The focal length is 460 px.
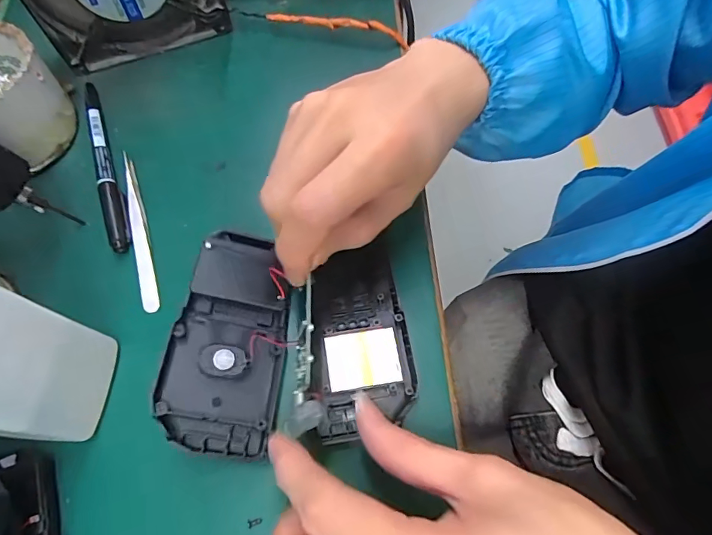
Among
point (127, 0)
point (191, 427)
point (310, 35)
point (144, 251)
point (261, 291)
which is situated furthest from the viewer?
point (310, 35)

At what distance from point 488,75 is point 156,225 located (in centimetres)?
21.3

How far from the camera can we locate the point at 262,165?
1.041 ft

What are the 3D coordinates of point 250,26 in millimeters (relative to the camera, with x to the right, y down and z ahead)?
(-79, -182, 349)

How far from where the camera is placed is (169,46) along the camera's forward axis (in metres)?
0.346

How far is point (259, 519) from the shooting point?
22.2cm

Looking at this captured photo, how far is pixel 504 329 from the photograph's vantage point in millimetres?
419

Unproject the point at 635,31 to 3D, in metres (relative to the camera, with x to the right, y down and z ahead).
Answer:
(0.186, -0.157, 0.306)

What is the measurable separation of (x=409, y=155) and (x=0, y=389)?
189mm

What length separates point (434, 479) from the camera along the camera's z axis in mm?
181

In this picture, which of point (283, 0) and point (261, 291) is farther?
point (283, 0)

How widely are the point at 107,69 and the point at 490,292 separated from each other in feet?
1.198

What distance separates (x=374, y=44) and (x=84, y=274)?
25.4cm

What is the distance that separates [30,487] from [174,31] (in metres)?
0.307

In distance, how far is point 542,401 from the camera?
36.8 cm

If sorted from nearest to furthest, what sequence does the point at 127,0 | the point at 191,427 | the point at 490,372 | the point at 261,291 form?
the point at 191,427 → the point at 261,291 → the point at 127,0 → the point at 490,372

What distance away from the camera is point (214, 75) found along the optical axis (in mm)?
338

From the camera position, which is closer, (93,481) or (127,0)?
(93,481)

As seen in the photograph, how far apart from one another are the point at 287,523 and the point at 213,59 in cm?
31.1

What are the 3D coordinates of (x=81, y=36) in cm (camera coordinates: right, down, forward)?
(-18.9, -15.9, 31.8)

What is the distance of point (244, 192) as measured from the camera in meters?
0.306

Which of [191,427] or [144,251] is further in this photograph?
[144,251]

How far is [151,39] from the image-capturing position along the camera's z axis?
345mm
